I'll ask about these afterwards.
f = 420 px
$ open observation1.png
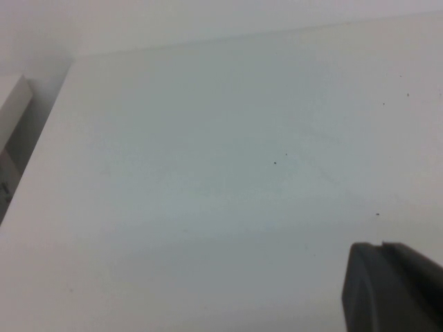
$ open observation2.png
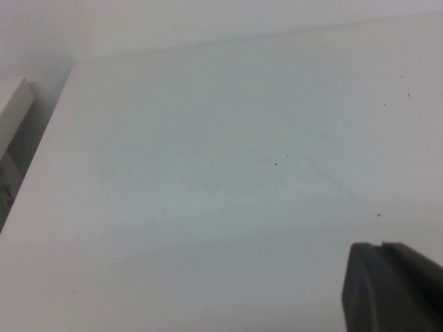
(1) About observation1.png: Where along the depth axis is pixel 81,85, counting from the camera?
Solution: About 57.7 centimeters.
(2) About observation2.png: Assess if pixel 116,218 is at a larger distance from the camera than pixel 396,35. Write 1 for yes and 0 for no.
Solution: 0
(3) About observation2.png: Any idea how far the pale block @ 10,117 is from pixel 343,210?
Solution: About 44.4 centimeters.
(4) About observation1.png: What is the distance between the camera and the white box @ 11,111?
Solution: About 55.9 centimeters.
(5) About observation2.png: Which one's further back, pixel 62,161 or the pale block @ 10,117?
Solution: The pale block @ 10,117.
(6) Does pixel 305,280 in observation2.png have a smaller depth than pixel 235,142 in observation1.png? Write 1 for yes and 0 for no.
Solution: 1
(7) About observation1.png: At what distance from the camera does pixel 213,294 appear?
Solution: About 29.5 centimeters.
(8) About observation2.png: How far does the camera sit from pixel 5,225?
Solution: About 38.7 centimeters.
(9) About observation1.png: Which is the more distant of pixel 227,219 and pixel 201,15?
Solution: Pixel 201,15.
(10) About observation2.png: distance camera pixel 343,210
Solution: About 33.8 centimeters.
